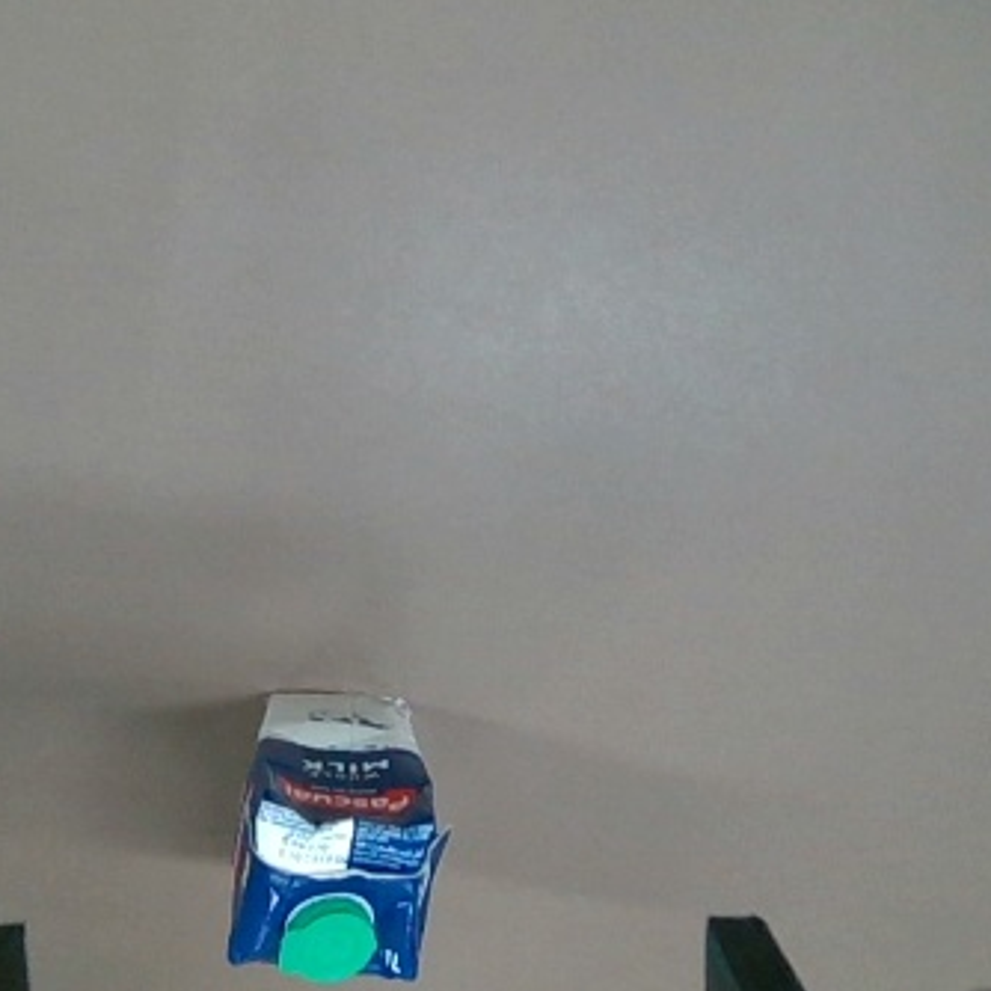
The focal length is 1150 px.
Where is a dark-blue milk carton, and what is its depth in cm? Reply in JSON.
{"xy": [339, 841], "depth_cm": 40.8}
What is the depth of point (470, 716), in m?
0.61
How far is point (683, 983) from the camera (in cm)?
63.8
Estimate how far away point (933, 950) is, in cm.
64.5
